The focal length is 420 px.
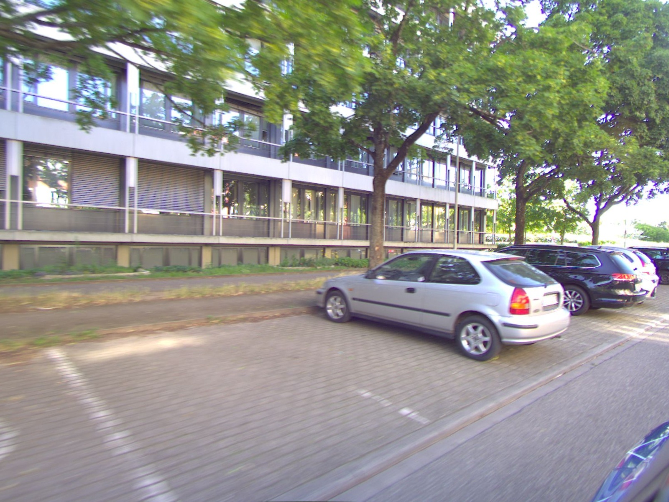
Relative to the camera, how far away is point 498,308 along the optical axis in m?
5.37

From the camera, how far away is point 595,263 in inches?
364

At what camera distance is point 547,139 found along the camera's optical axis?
9686 millimetres

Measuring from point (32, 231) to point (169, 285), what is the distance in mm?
7084

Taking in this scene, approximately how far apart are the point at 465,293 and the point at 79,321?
5.52 m

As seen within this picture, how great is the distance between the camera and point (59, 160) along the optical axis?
49.2 ft

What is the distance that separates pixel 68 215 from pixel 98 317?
11375mm

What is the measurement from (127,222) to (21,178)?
411cm

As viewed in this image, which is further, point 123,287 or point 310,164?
point 310,164

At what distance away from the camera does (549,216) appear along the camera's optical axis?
38.9 metres

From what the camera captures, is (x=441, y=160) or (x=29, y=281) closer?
(x=29, y=281)

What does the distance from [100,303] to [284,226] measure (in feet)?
50.3

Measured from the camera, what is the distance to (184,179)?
60.2 ft

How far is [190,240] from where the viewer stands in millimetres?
17322

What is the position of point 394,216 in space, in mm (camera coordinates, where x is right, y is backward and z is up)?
(4123, -29065, 2288)

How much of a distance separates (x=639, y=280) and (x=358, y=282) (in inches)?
247

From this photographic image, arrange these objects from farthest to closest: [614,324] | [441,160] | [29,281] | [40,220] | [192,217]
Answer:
1. [441,160]
2. [192,217]
3. [40,220]
4. [29,281]
5. [614,324]

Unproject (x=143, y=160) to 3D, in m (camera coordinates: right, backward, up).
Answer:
(-8.09, -17.02, 3.66)

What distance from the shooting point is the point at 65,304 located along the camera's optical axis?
6.94 m

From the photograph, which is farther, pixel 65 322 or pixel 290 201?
pixel 290 201

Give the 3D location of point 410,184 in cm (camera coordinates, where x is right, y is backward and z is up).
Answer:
(504, -2792, 423)

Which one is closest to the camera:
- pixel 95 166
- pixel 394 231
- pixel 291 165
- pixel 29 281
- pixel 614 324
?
pixel 614 324

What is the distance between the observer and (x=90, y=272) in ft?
36.3
